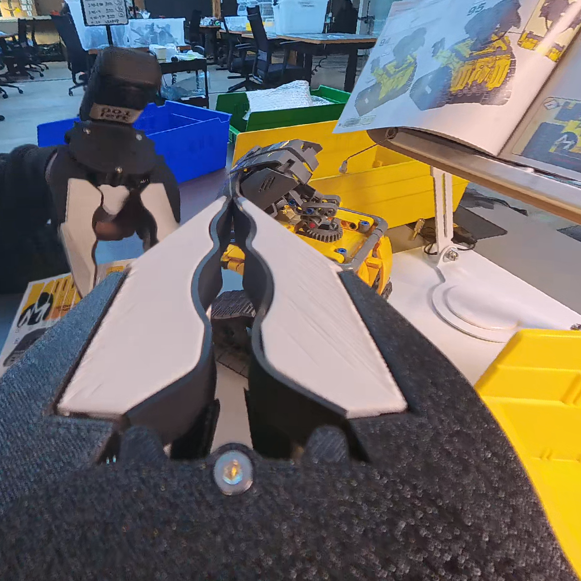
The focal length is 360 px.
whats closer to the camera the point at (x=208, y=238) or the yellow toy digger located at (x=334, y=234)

The point at (x=208, y=238)

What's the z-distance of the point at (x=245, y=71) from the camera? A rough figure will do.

About 4.04 meters

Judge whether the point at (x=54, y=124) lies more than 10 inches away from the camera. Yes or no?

Yes

